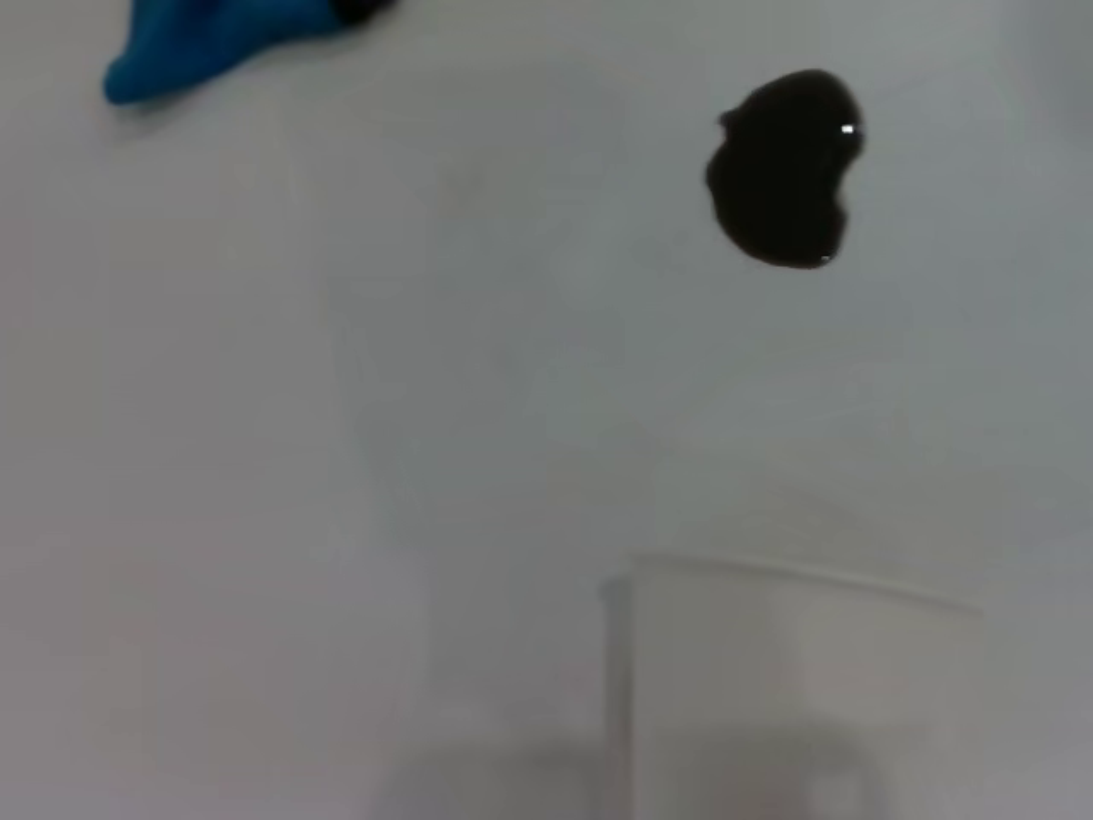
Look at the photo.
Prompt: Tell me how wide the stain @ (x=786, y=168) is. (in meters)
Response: 0.035

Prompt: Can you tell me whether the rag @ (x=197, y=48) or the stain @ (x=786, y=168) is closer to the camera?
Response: stain

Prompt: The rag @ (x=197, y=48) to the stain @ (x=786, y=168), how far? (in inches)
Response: 7.8

